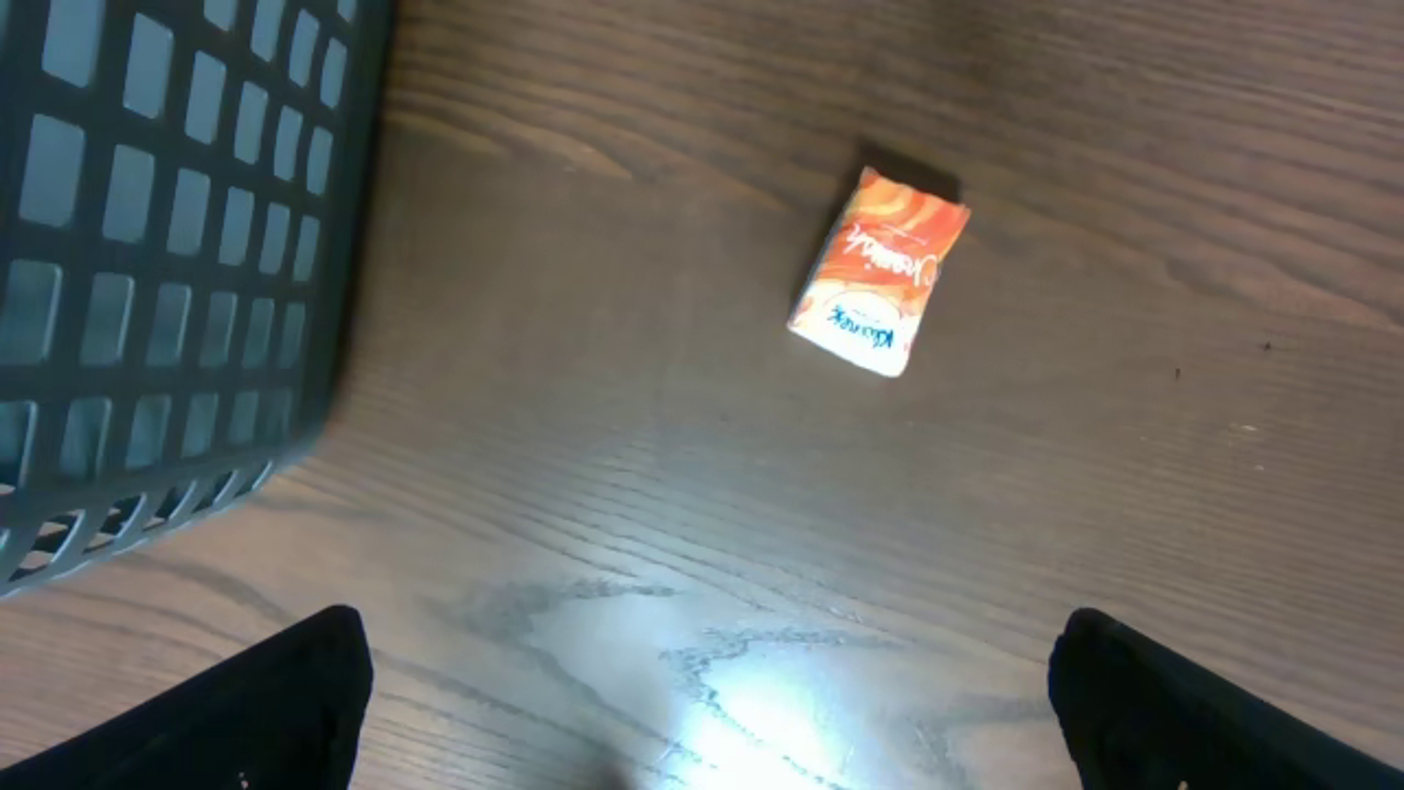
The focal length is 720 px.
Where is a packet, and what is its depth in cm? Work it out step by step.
Pixel: (900, 227)
Opposite edges: (841, 355), (912, 190)
Size in pixels = √((912 - 841)² + (355 - 190)²) = 180 px
Real size ≈ 7.2 cm
Depth = focal length · real size / size in pixels = 720 · 7.2 / 180 = 28.8 cm
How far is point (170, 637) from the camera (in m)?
0.357
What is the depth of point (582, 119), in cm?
33.1
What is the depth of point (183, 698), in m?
0.067
